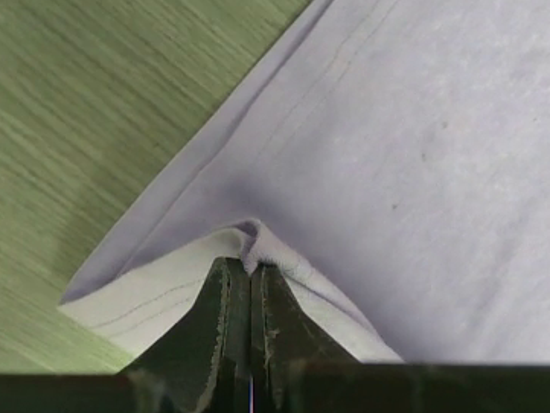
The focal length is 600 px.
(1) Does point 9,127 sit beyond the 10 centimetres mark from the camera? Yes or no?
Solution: Yes.
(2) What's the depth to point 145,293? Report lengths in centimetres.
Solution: Maybe 21.9 centimetres.
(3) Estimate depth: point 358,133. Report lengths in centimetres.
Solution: 22.7 centimetres.
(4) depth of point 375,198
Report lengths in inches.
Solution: I'd estimate 9.3 inches.
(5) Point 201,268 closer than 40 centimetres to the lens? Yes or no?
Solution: Yes.
